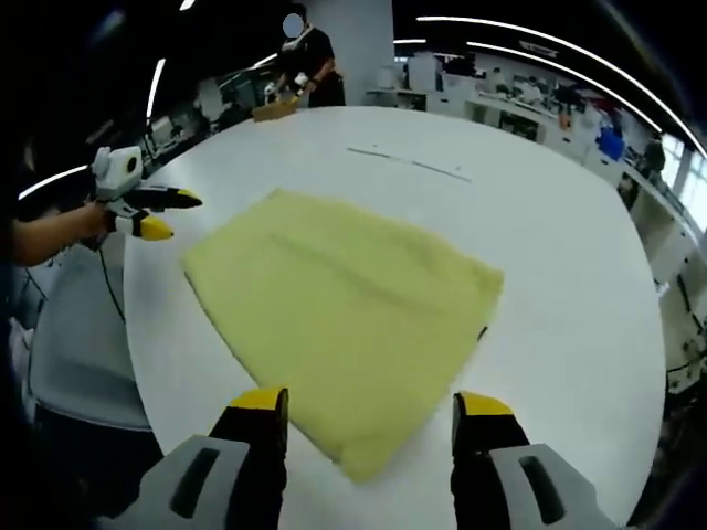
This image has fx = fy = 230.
- the camera and the point at (x=340, y=122) more than 200 cm apart? Answer yes or no.
- no
- Depth of the point at (x=257, y=267) from the viewer, in cm? Roughly is fine.
- 25 cm
- Is the point at (x=292, y=360) less than 10 cm away from where the picture was taken? Answer yes or no.
- no
- Guess how far the point at (x=245, y=462) is from the lens. (in cm) Roughly is fine.
- 5 cm
- What's farther from the viewpoint: the point at (x=482, y=266) or the point at (x=524, y=330)?
- the point at (x=482, y=266)
- Are the camera and the point at (x=373, y=282) separated by more than 30 cm? Answer yes or no.
- no
- need distance the point at (x=373, y=282) to the point at (x=524, y=330)
(in cm) Roughly is fine.
- 15 cm
